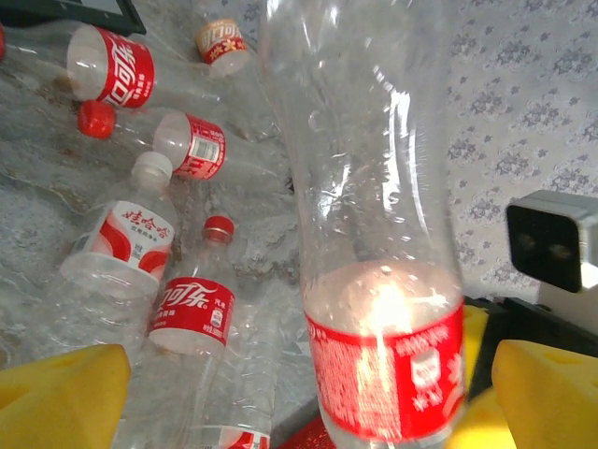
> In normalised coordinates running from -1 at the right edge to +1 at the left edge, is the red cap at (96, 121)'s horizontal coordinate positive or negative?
positive
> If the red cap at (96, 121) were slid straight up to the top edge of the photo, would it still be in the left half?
yes
